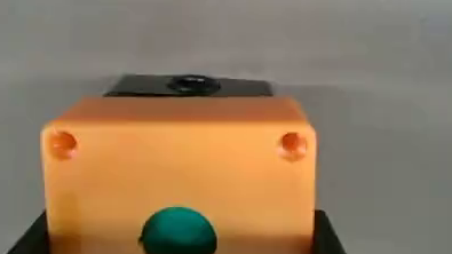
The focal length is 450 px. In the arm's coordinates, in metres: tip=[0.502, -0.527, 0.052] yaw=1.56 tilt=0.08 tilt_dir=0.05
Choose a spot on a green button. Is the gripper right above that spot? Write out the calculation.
Green button: pixel (176, 238)
Spot straight below the gripper: (187, 220)
Offset right in the image ≈ -0.001 m
Offset up in the image ≈ 0.008 m (as if seen from straight overhead; perspective puts the point's pixel below the landing spot)
Image right, in the arm's axes = (cos(yaw), sin(yaw)) = (cos(1.56), sin(1.56)) = (0.011, 1.000)
Image up, in the arm's axes = (-sin(yaw), cos(yaw)) = (-1.000, 0.011)
Move = offset right · image right + offset up · image up = -0.001 · (0.011, 1.000) + 0.008 · (-1.000, 0.011) = (-0.008, -0.001) m
Goal = tip + move = (0.502, -0.527) + (-0.008, -0.001) = (0.494, -0.528) m
Length of the move = √((-0.008)² + (-0.001)²) = 0.008 m
Lined up (within 0.02 m)? 0.008 < 0.02, so yes
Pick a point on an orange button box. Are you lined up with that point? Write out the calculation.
Orange button box: pixel (179, 173)
Spot straight below the gripper: (187, 220)
Offset right in the image ≈ 0.000 m
Offset up in the image ≈ 0.028 m
Image right, in the arm's axes = (cos(yaw), sin(yaw)) = (cos(1.56), sin(1.56)) = (0.011, 1.000)
Image up, in the arm's axes = (-sin(yaw), cos(yaw)) = (-1.000, 0.011)
Move = offset right · image right + offset up · image up = 0.000 · (0.011, 1.000) + 0.028 · (-1.000, 0.011) = (-0.028, 0.000) m
Goal = tip + move = (0.502, -0.527) + (-0.028, 0.000) = (0.474, -0.527) m
Length of the move = √((-0.028)² + 0.000²) = 0.028 m
Lined up (within 0.02 m)? 0.028 ≥ 0.02, so no
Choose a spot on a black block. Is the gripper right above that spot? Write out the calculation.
Black block: pixel (188, 86)
Spot straight below the gripper: (187, 220)
Offset right in the image ≈ -0.001 m
Offset up in the image ≈ 0.039 m
Image right, in the arm's axes = (cos(yaw), sin(yaw)) = (cos(1.56), sin(1.56)) = (0.011, 1.000)
Image up, in the arm's axes = (-sin(yaw), cos(yaw)) = (-1.000, 0.011)
Move = offset right · image right + offset up · image up = -0.001 · (0.011, 1.000) + 0.039 · (-1.000, 0.011) = (-0.039, -0.001) m
Goal = tip + move = (0.502, -0.527) + (-0.039, -0.001) = (0.463, -0.528) m
Length of the move = √((-0.039)² + (-0.001)²) = 0.039 m
Lined up (within 0.02 m)? 0.039 ≥ 0.02, so no
